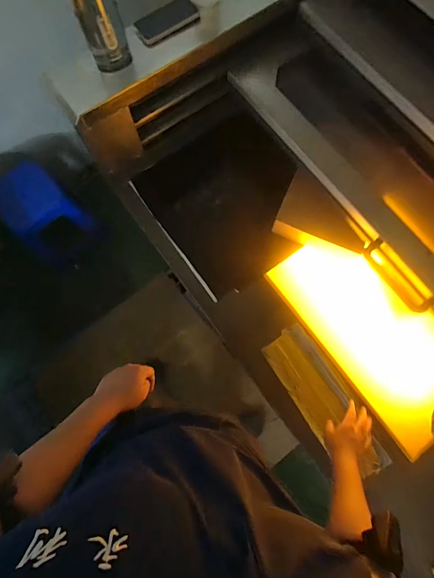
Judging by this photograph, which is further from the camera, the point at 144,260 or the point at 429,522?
the point at 144,260

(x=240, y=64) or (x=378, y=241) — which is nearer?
(x=378, y=241)

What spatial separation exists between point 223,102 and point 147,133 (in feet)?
0.792

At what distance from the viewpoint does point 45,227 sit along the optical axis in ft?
5.423

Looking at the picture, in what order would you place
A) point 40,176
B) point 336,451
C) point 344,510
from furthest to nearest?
point 40,176
point 336,451
point 344,510

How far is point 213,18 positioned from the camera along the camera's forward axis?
855mm

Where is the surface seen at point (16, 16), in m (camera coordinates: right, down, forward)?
(-0.855, -1.166, 1.383)

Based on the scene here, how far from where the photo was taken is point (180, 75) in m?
0.875

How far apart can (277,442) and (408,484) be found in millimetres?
894

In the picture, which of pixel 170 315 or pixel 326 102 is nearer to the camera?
pixel 326 102

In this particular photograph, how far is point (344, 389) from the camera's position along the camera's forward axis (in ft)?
2.821

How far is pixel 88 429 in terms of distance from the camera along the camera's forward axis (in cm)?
51.5

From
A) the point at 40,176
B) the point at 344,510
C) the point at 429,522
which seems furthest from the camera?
the point at 40,176

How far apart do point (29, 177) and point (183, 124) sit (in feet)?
3.370

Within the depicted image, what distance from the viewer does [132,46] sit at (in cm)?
81.8

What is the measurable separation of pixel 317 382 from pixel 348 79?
2.646 feet

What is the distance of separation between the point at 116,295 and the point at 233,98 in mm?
1209

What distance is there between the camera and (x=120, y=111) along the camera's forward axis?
86.7 cm

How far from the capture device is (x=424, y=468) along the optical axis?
33.01 inches

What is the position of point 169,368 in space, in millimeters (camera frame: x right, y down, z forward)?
(-256, 428, 1748)

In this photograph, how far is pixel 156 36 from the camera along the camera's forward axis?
0.834 metres

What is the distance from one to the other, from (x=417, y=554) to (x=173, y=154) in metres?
1.260

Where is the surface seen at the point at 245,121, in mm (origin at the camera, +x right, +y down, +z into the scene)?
(82, -482, 932)
